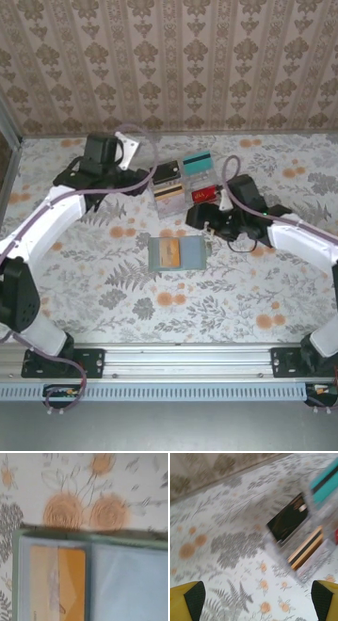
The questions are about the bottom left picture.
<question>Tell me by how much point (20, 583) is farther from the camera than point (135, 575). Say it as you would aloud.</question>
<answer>Six centimetres.</answer>
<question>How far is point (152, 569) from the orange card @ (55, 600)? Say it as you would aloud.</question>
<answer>Eight centimetres.</answer>
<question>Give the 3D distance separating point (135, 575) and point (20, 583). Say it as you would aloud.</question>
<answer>Eleven centimetres.</answer>
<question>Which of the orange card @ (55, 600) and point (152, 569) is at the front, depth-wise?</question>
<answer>Point (152, 569).</answer>
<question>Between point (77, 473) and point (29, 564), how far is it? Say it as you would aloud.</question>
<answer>Eight centimetres.</answer>
